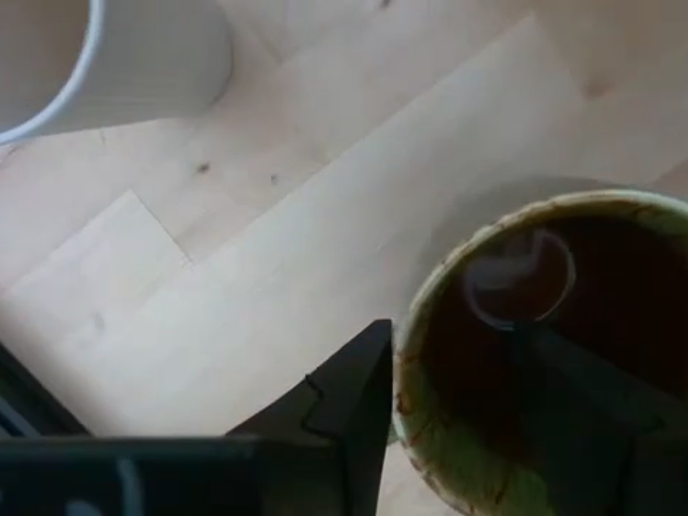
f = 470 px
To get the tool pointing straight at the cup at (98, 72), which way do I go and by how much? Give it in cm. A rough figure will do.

To face the cup at (98, 72) head-on, the hand should translate 9 centimetres left and 6 centimetres up.

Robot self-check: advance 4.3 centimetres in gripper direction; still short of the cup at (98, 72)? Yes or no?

No

